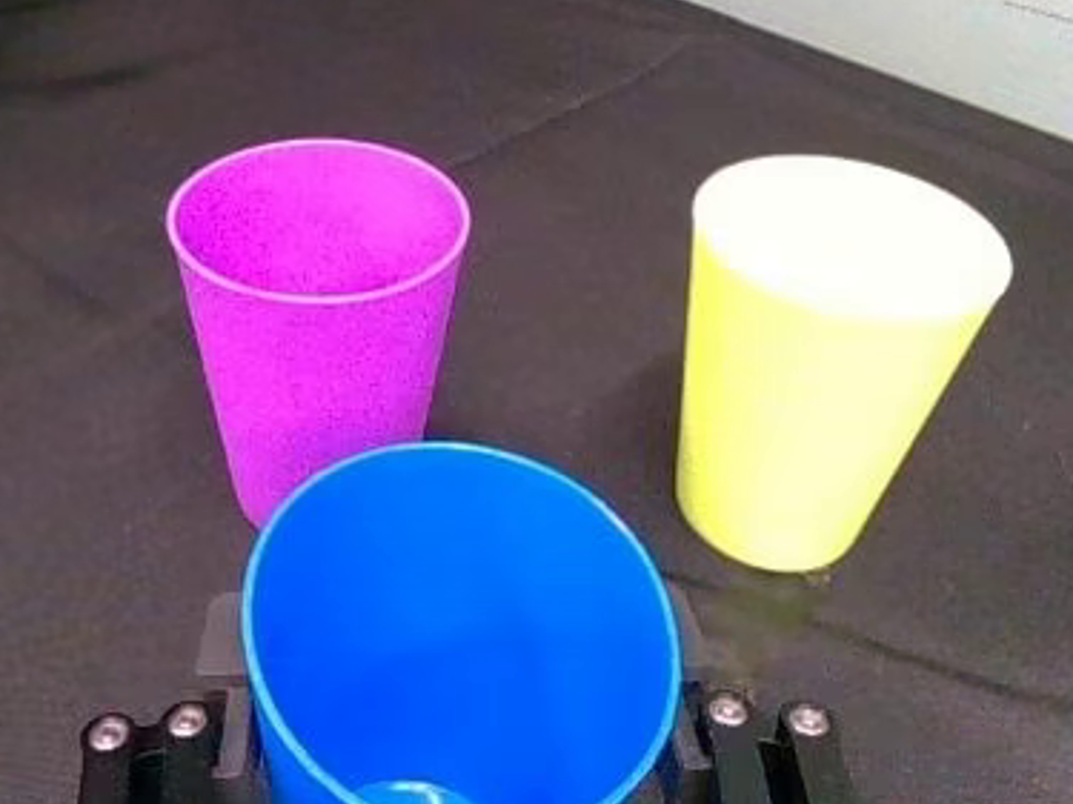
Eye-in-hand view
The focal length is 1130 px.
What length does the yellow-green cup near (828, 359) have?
9.4 cm.

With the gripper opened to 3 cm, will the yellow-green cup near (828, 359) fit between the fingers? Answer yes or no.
No.

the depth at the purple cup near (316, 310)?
21.2 cm.

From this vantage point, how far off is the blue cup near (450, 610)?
18.2 cm.

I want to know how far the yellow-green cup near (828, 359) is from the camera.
21.8 cm.

